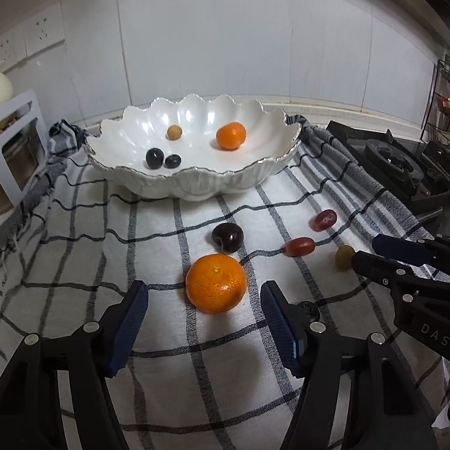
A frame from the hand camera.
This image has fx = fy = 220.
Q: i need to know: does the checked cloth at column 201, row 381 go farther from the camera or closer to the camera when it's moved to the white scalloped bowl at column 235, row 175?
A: Farther
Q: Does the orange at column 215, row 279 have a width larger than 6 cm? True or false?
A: False
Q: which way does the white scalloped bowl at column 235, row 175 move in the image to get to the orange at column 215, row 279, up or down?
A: Down
